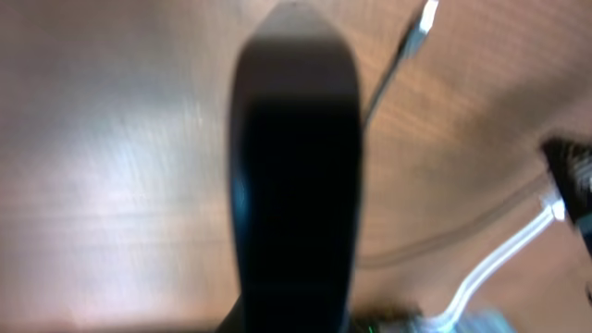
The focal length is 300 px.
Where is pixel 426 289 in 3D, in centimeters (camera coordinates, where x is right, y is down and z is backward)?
(22.5, 21.3, -51.7)

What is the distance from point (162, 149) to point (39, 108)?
6.8 centimetres

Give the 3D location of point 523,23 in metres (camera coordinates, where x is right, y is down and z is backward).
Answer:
(0.178, -0.113, -0.234)

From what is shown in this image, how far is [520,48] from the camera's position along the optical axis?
0.249m

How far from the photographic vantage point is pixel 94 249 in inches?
9.47

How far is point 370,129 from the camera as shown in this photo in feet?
0.828

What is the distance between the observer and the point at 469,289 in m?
0.581

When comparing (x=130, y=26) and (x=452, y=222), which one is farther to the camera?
(x=452, y=222)

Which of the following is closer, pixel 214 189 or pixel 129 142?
pixel 129 142

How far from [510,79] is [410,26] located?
130 mm

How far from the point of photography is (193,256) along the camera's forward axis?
0.281 meters

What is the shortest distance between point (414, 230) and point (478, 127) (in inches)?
5.88

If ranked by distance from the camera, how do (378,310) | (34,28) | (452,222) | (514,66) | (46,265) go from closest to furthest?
(378,310), (34,28), (46,265), (514,66), (452,222)

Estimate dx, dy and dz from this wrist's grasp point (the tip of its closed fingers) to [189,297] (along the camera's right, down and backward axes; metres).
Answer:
(-0.114, 0.106, -0.225)

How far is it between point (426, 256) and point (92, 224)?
1.347ft

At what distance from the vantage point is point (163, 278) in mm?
288

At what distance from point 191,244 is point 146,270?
0.049m

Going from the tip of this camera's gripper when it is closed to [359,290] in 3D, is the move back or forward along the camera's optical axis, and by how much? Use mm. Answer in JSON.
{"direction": "back", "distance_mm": 20}

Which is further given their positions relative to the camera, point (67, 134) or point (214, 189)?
point (214, 189)

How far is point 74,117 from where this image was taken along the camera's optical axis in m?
0.176

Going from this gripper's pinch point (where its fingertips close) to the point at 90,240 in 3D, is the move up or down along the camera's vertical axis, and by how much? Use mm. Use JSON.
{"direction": "down", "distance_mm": 24}

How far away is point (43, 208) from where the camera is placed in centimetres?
20.6

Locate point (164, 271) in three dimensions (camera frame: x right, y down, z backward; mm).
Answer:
(-125, 98, -281)

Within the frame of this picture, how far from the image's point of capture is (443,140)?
0.289 m

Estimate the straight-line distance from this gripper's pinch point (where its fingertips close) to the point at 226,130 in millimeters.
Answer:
140

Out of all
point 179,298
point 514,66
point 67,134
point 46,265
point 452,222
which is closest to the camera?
point 67,134

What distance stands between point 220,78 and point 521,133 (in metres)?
0.320
